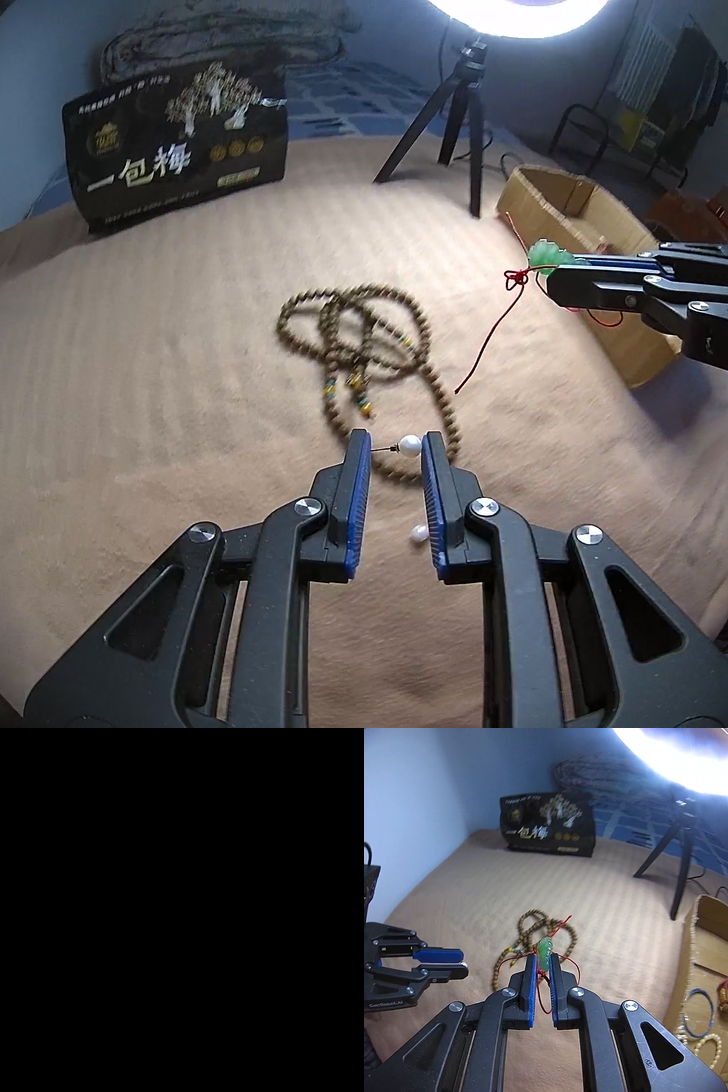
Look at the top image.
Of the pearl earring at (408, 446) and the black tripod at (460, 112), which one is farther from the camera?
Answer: The black tripod.
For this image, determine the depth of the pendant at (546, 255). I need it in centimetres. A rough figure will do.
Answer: Around 13 centimetres.
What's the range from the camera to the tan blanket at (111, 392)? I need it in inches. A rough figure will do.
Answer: Around 7 inches.
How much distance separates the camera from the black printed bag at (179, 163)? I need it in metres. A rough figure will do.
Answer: Around 0.26 metres.
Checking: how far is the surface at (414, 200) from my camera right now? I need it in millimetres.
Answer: Around 343 millimetres.
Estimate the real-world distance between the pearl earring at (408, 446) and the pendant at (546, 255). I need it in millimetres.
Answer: Around 116 millimetres.
